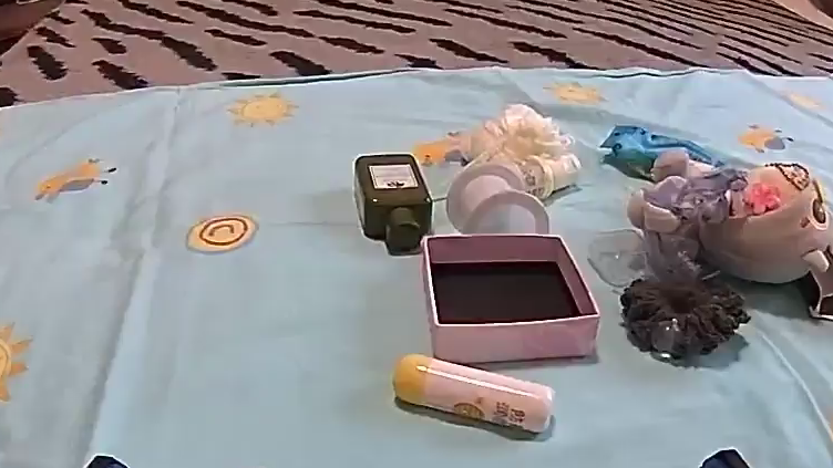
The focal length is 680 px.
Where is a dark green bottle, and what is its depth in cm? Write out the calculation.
Position in the image: (389, 199)
Edge pixels: (357, 209), (431, 197)
Apparent size = sqrt((431 - 357)^2 + (209 - 197)^2) = 75 px
Physical size: about 4.3 cm
Distance from the camera = focal length * physical size / apparent size = 680 * 4.3 / 75 = 39.0 cm
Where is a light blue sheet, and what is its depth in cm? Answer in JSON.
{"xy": [88, 332], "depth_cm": 32.2}
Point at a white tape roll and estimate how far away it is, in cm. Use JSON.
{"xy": [500, 205], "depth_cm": 35.7}
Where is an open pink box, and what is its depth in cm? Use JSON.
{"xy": [508, 295], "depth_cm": 34.1}
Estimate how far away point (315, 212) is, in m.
0.426
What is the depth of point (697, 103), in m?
0.612
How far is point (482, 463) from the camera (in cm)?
26.3
